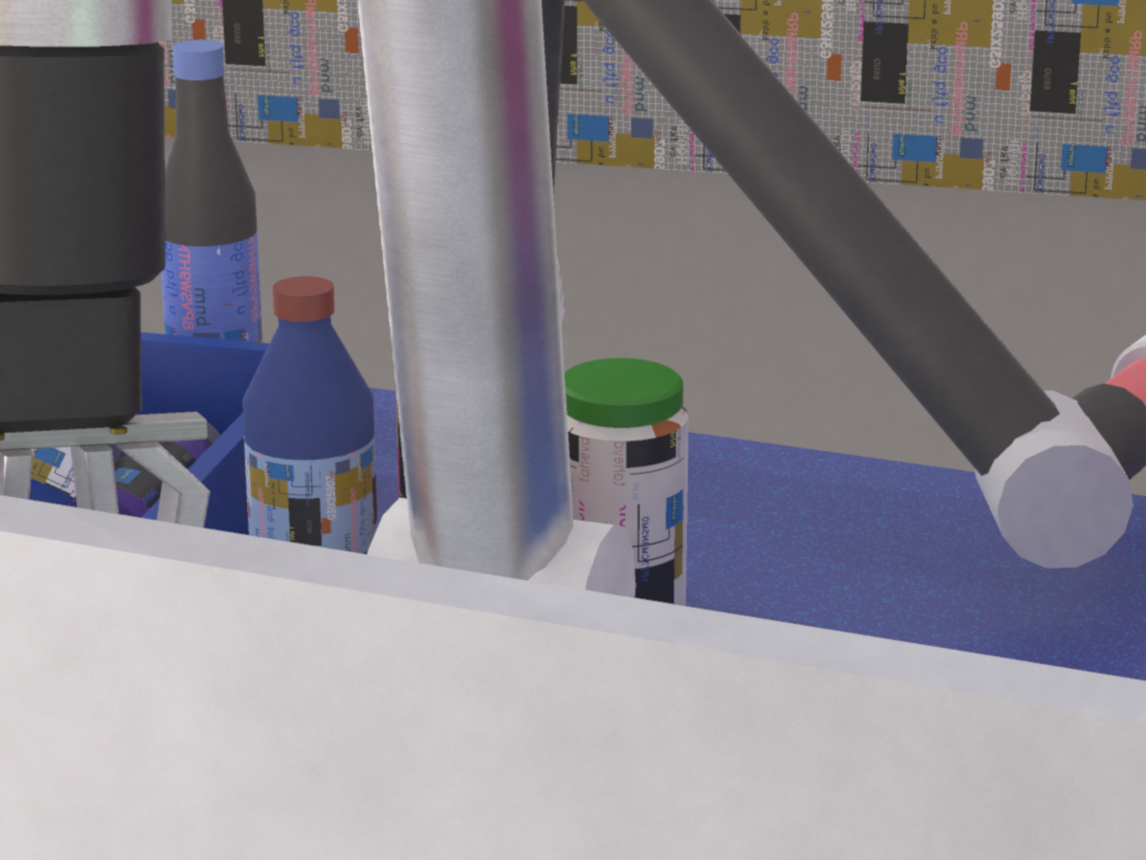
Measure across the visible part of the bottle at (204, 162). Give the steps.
Real span ≈ 18.1 cm
Opposite edges: (199, 40), (213, 337)
Apparent span = √((213 - 199)² + (337 - 40)²) = 297 px
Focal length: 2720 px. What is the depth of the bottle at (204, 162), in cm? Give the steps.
Distance from the camera = focal length · real span / apparent span = 2720 · 18.1 / 297 = 165.8 cm
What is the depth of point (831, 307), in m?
4.208
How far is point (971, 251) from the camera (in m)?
4.455
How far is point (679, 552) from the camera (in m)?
1.408
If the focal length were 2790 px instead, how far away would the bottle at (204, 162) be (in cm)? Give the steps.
Distance from the camera = focal length · real span / apparent span = 2790 · 18.1 / 297 = 170.0 cm
